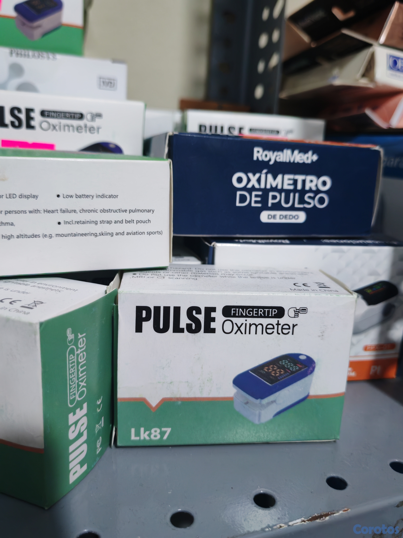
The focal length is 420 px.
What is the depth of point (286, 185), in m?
0.21
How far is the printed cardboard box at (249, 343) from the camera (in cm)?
18.3
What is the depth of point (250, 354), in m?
0.16
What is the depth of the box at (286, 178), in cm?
23.3
